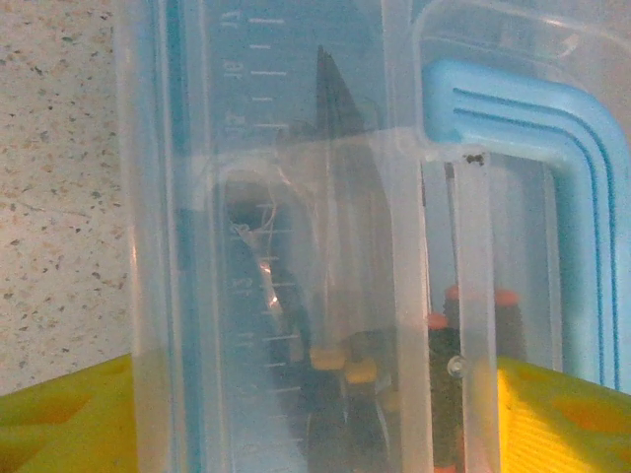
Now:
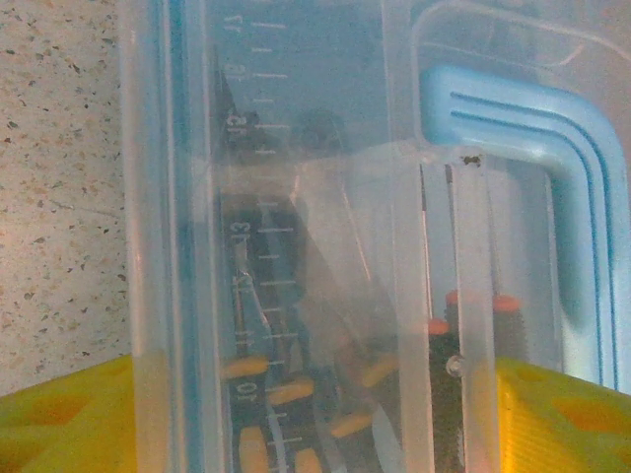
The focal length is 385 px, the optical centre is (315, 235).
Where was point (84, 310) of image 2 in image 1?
[61, 309]
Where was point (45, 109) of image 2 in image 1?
[11, 115]
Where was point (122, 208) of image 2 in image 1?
[93, 207]
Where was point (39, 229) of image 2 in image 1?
[14, 231]
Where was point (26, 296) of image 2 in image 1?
[5, 296]
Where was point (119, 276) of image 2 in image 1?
[94, 274]
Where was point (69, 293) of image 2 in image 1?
[46, 292]
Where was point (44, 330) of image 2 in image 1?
[25, 328]
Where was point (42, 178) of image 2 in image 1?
[13, 182]
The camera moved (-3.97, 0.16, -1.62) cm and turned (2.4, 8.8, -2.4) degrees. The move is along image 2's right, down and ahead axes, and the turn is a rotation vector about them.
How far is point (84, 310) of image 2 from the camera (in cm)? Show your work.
In image 1: (61, 309)
Lens distortion: small
With the camera's turn undone = (61, 309) rotated by (-2.4, -8.8, 2.4) degrees = (-41, 323)
Shift in x = -41 - 84 = -125 px
Pixels from centre = -41 - 315 = -356 px
Depth = (focal length · move right - pixels from centre · move ahead) / shift = (385 · (-3.97) - (-356) · (-1.62)) / (-125) = (-1528.45 - 576.72) / (-125) = -2105.17 / (-125) = 16.8 cm
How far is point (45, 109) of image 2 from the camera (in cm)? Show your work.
In image 1: (11, 115)
Lens distortion: small
With the camera's turn undone = (11, 115) rotated by (-2.4, -8.8, 2.4) degrees = (-88, 100)
Shift in x = -88 - 45 = -133 px
Pixels from centre = -88 - 315 = -403 px
Depth = (focal length · move right - pixels from centre · move ahead) / shift = (385 · (-3.97) - (-403) · (-1.62)) / (-133) = (-1528.45 - 652.86) / (-133) = -2181.31 / (-133) = 16.4 cm
